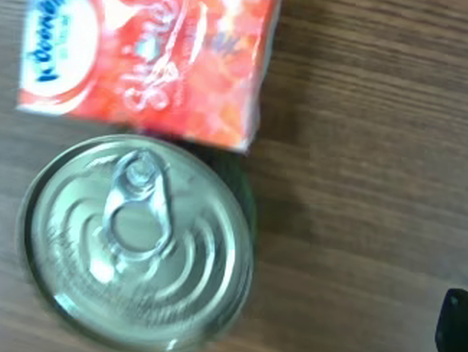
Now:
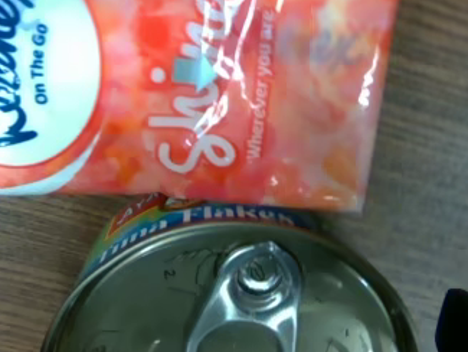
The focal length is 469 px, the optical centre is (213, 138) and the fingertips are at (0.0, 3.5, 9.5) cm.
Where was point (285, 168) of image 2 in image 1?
[197, 114]
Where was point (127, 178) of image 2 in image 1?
[108, 111]
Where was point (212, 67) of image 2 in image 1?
[156, 48]
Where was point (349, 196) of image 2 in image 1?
[236, 137]
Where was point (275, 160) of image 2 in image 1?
[191, 109]
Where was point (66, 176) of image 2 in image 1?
[73, 105]
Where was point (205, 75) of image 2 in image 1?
[152, 52]
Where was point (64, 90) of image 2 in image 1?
[76, 52]
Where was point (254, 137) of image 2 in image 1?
[178, 93]
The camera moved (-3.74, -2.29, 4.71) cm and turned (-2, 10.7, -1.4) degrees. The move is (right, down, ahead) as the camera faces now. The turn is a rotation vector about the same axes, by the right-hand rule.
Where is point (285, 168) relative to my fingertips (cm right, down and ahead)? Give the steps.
Match in image 1: (197, 114)
Lens distortion: small
With the camera's turn undone = (197, 114) rotated by (2, -10.7, 1.4) degrees = (108, 95)
Disparity in x = 108 − 285 = -177 px
Pixels from centre = 108 − 213 = -105 px
Depth = (focal length × move right − pixels from centre × move ahead) ÷ disparity = (469 × (-3.74) − (-105) × 4.71) ÷ (-177) = (-1754.06 − (-494.55)) ÷ (-177) = -1259.51 ÷ (-177) = 7.1 cm
Right of the camera = (x − centre x) × depth ÷ focal length = (285 − 213) × 7.1 ÷ 469 = 1.1 cm
Down from the camera = (y − centre y) × depth ÷ focal length = (168 − 138) × 7.1 ÷ 469 = 0.5 cm
From the fingertips = (right, down, depth) − fingertips = (1.1, 0.5, 7.1) − (0.0, 3.5, 9.5) = (1.1, -3.0, -2.4) cm
If I closed now, would that point be between the fingertips? no
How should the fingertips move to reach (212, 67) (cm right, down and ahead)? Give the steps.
Match in image 1: (156, 48)
Lens distortion: small
With the camera's turn undone = (156, 48) rotated by (2, -10.7, 1.4) degrees = (66, 24)
Disparity in x = 66 − 212 = -146 px
Pixels from centre = 66 − 213 = -147 px
Depth = (focal length × move right − pixels from centre × move ahead) ÷ disparity = (469 × (-3.74) − (-147) × 4.71) ÷ (-146) = (-1754.06 − (-692.37)) ÷ (-146) = -1061.69 ÷ (-146) = 7.3 cm
Right of the camera = (x − centre x) × depth ÷ focal length = (212 − 213) × 7.3 ÷ 469 = 0.0 cm
Down from the camera = (y − centre y) × depth ÷ focal length = (67 − 138) × 7.3 ÷ 469 = -1.1 cm
From the fingertips = (right, down, depth) − fingertips = (0.0, -1.1, 7.3) − (0.0, 3.5, 9.5) = (0.0, -4.6, -2.2) cm
If I closed now, would that point be between the fingertips? no
